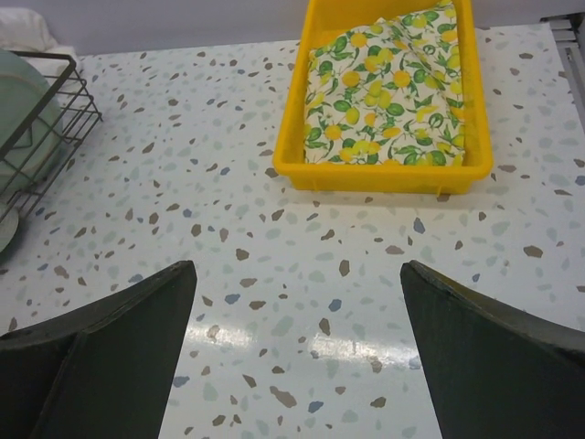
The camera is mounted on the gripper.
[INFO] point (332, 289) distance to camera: 16 inches.
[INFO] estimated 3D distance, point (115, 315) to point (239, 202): 16 inches.
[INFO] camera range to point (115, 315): 3 inches.
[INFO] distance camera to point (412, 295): 5 inches.
